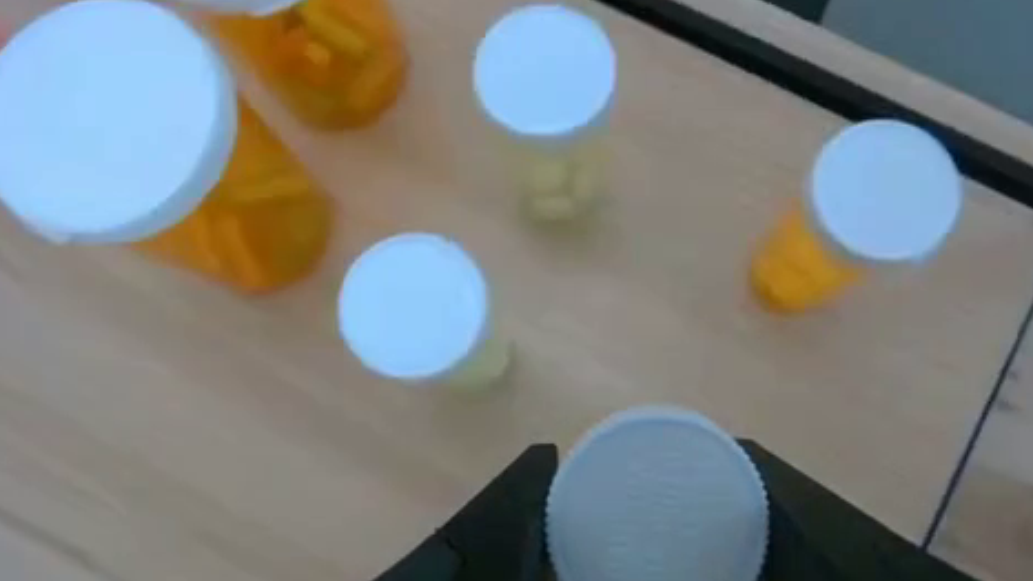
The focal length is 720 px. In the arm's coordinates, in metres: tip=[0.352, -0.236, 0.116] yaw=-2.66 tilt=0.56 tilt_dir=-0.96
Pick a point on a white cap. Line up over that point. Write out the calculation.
White cap: at (657, 500)
Where the gripper would land: (636, 474)
Error right in the picture: about 0.003 m
Error up in the picture: about -0.004 m
Picture right, in the arm's axes = (cos(yaw), sin(yaw)) = (cos(-2.66), sin(-2.66)) = (-0.886, -0.463)
Picture up, in the arm's axes = (-sin(yaw), cos(yaw)) = (0.463, -0.886)
Move = error right * picture right + error up * picture up = 0.003 * (-0.886, -0.463) + (-0.004) * (0.463, -0.886) = (-0.005, 0.002) m
Target = tip + move = (0.352, -0.236) + (-0.005, 0.002) = (0.347, -0.234) m
Length of the move = sqrt((-0.005)^2 + 0.002^2) = 0.005 m
Lined up to begin with (within 0.02 m)? 0.005 < 0.02, so yes
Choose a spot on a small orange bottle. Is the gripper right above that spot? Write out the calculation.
Small orange bottle: at (874, 216)
Where the gripper would land: (636, 474)
Error right in the picture: about 0.042 m
Error up in the picture: about 0.044 m
Picture right, in the arm's axes = (cos(yaw), sin(yaw)) = (cos(-2.66), sin(-2.66)) = (-0.886, -0.463)
Picture up, in the arm's axes = (-sin(yaw), cos(yaw)) = (0.463, -0.886)
Move = error right * picture right + error up * picture up = 0.042 * (-0.886, -0.463) + 0.044 * (0.463, -0.886) = (-0.017, -0.058) m
Target = tip + move = (0.352, -0.236) + (-0.017, -0.058) = (0.335, -0.294) m
Length of the move = sqrt((-0.017)^2 + (-0.058)^2) = 0.060 m
Lined up (within 0.02 m)? 0.060 >= 0.02, so no
